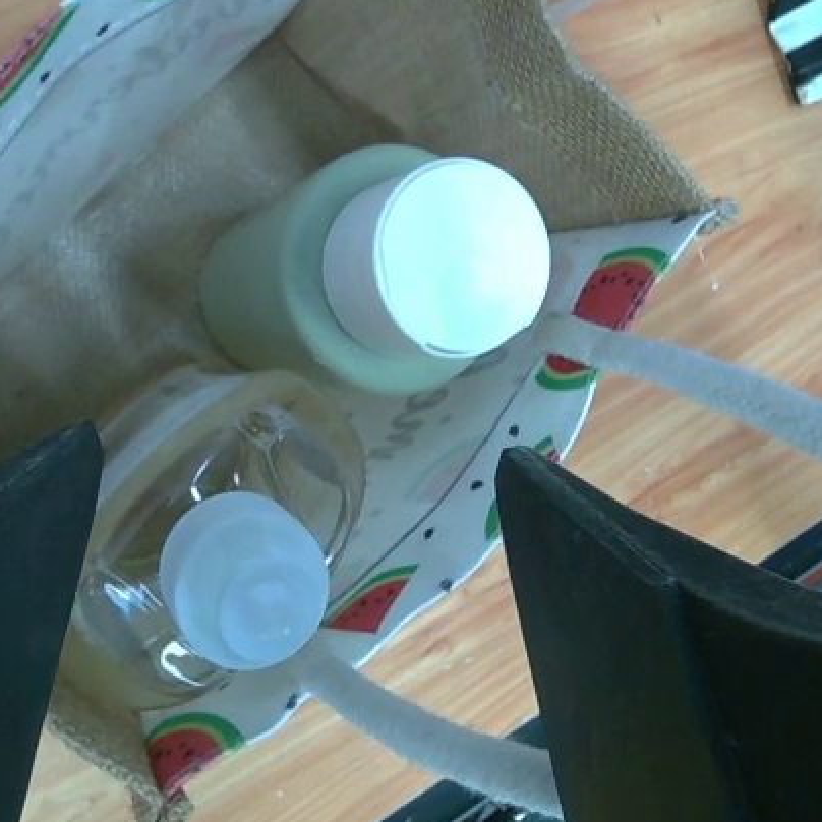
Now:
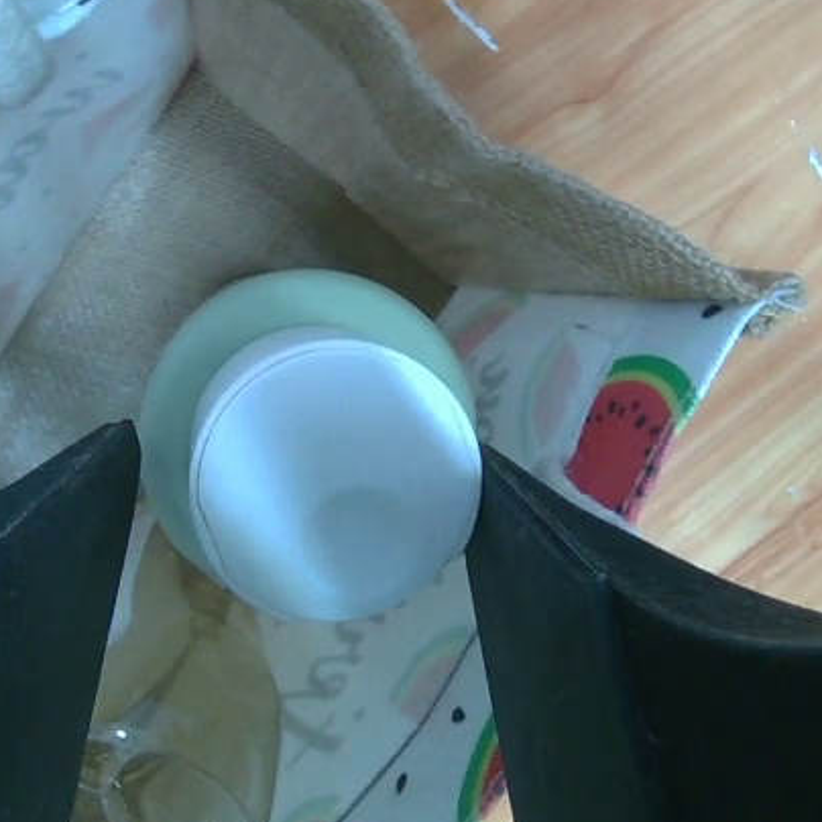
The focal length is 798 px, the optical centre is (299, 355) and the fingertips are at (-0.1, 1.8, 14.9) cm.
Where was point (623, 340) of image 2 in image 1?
[610, 244]
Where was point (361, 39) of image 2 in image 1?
out of view
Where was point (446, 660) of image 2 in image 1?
[460, 460]
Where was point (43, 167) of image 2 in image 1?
[187, 56]
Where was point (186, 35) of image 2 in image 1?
out of view
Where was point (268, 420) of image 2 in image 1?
[433, 199]
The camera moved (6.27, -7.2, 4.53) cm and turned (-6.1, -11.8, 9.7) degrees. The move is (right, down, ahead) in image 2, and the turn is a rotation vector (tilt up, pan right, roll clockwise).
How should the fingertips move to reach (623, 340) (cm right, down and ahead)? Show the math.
Same point in image 1: (610, 244)
Lens distortion: small
Corrected for the turn = (610, 244) rotated by (6.1, 11.8, -9.7) degrees = (794, 65)
Shift in y = 65 − 340 = -275 px
Pixels from centre = 65 − 355 = -290 px
Depth = (focal length × move down − pixels from centre × move ahead) ÷ shift = (798 × (-7.2) − (-290) × 4.53) ÷ (-275) = (-5745.6 − (-1313.7)) ÷ (-275) = -4431.9 ÷ (-275) = 16.1 cm
Right of the camera = (x − centre x) × depth ÷ focal length = (623 − 299) × 16.1 ÷ 798 = 6.5 cm
Down from the camera = (y − centre y) × depth ÷ focal length = (340 − 355) × 16.1 ÷ 798 = -0.3 cm
Offset = (right, down, depth) − fingertips = (6.5, -0.3, 16.1) − (-0.1, 1.8, 14.9) = (6.6, -2.1, 1.2) cm
Would closing now pinch that exact spot? no
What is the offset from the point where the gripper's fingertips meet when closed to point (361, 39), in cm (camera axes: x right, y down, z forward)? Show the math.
Same point in image 1: out of view, so can't triangulate
Estimated depth ≈ 13.1 cm
Right of the camera = (x − centre x) × depth ÷ focal length = (361 − 299) × 13.1 ÷ 798 = 1.0 cm
Down from the camera = (y − centre y) × depth ÷ focal length = (39 − 355) × 13.1 ÷ 798 = -5.2 cm
Offset = (right, down, depth) − fingertips = (1.0, -5.2, 13.1) − (-0.1, 1.8, 14.9) = (1.1, -7.0, -1.8) cm
Would closing now pinch that exact spot? no
